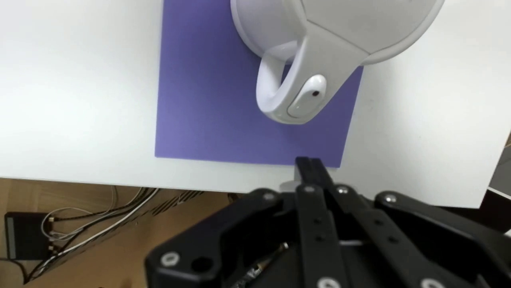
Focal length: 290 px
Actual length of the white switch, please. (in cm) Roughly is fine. Approximately 4 centimetres.
